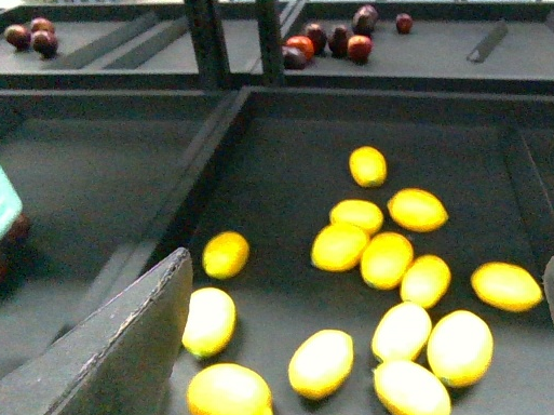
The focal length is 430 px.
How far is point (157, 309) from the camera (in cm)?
8.2
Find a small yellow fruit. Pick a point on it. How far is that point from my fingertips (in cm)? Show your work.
Where the fingertips would meet: at (366, 267), depth: about 10.0 cm
Small yellow fruit: at (322, 362), depth: about 45.8 cm
Ahead = object depth - fingertip depth = 45.8 - 10.0 = 35.8 cm
Right of the fingertips: about -1.9 cm
Down from the fingertips: about 18.3 cm
Total distance = sqrt(ahead^2 + right^2 + down^2) = sqrt(35.8^2 + (-1.9)^2 + 18.3^2) = 40.3 cm
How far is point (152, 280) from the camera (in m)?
0.085
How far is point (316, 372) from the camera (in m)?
0.451
